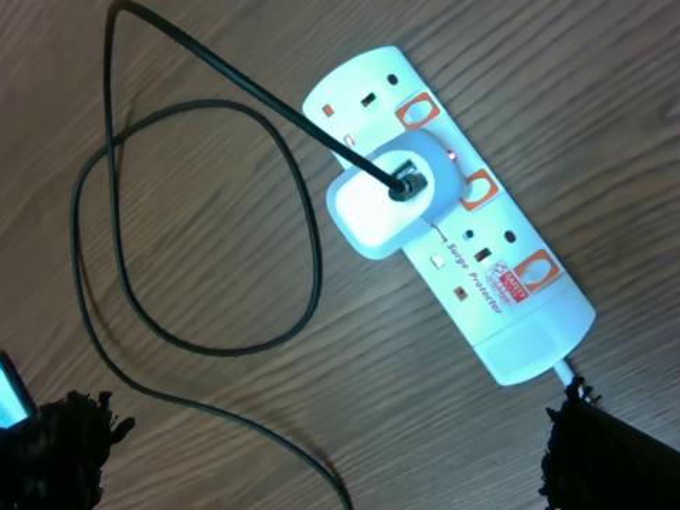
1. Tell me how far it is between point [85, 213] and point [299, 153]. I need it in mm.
My estimate is 192mm.
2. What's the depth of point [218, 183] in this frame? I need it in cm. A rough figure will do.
Maybe 33cm.
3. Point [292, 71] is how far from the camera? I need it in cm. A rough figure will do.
Point [292, 71] sits about 30cm away.
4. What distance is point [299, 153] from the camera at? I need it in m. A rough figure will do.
0.31m or so.
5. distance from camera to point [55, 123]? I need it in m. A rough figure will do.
I'd say 0.37m.
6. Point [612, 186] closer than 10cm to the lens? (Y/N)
N
